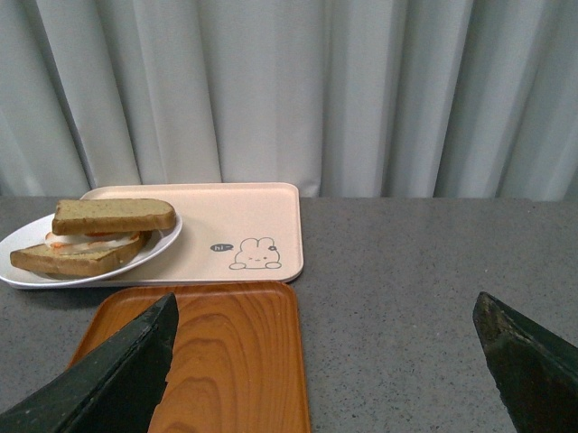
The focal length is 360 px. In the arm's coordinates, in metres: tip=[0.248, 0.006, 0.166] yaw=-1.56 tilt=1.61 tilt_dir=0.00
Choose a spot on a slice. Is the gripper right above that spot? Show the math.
Slice: at (107, 216)
Going straight down, the gripper lands: below the image
Gap right in the image ~ -0.245 m
Gap up in the image ~ 0.328 m
Image right, in the arm's axes = (cos(yaw), sin(yaw)) = (cos(-1.56), sin(-1.56)) = (0.011, -1.000)
Image up, in the arm's axes = (-sin(yaw), cos(yaw)) = (1.000, 0.011)
Move = gap right * image right + gap up * image up = -0.245 * (0.011, -1.000) + 0.328 * (1.000, 0.011) = (0.325, 0.249) m
Goal = tip + move = (0.248, 0.006) + (0.325, 0.249) = (0.573, 0.255) m
Length of the move = sqrt(0.325**2 + 0.249**2) = 0.409 m
Lined up (within 0.02 m)? 0.409 >= 0.02, so no
